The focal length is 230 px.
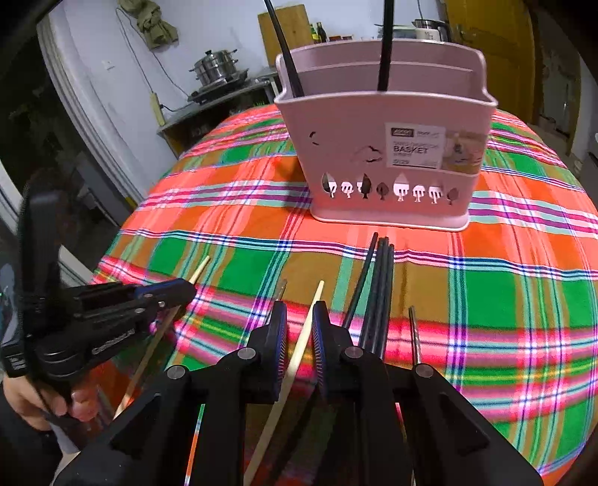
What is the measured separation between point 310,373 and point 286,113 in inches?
6.52

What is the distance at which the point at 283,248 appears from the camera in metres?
0.194

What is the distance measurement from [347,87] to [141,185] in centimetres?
134.6

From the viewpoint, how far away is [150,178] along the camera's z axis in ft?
3.640

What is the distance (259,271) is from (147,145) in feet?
4.416

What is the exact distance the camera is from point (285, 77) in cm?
13.7

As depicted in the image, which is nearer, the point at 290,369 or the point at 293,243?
the point at 290,369

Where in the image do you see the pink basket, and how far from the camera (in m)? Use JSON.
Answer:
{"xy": [385, 157], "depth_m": 0.137}

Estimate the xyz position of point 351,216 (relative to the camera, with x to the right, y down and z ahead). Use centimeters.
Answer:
(4.6, -2.9, 19.0)

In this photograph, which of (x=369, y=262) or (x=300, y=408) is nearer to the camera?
(x=300, y=408)

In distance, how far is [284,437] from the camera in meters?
0.105

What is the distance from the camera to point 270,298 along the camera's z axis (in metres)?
0.168

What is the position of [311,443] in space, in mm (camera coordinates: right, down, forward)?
(9, 113, 99)

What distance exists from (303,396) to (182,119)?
1.436 m

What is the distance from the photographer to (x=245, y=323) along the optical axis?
0.162 metres

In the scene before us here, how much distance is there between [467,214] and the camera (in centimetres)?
15.3

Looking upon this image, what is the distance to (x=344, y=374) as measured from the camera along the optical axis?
0.071m
